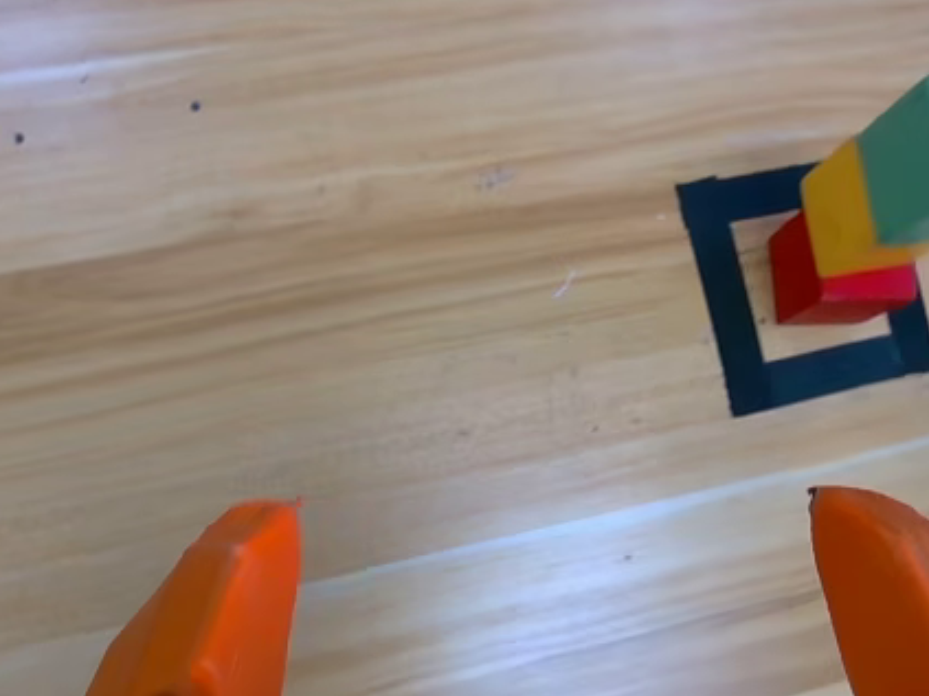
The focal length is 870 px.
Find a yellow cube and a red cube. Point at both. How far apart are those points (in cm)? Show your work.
Yellow cube: pixel (837, 187), depth ≈ 31.1 cm
Red cube: pixel (807, 297), depth ≈ 34.2 cm
Gap across the image ≈ 3.4 cm
Depth gap = 34.2 − 31.1 = 3.1 cm
Distance = √(gap across the image² + depth gap²) = √(3.4² + 3.1²) = 4.6 cm
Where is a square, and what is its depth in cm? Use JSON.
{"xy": [714, 203], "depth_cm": 37.1}
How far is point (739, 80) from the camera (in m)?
0.378
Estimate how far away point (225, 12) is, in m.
0.345
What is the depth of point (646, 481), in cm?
35.6
